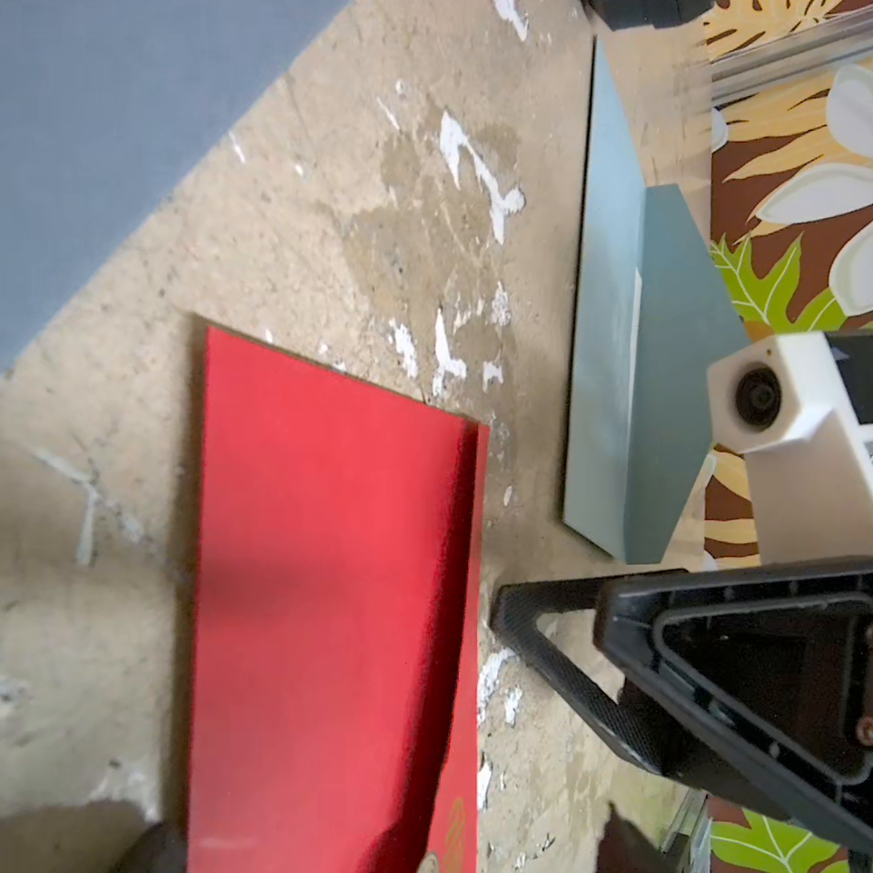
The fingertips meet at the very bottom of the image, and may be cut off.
> How far apart are the jaw tips and the envelope at (335, 637)? Tell me briefly.
4.4cm from the fingertips.
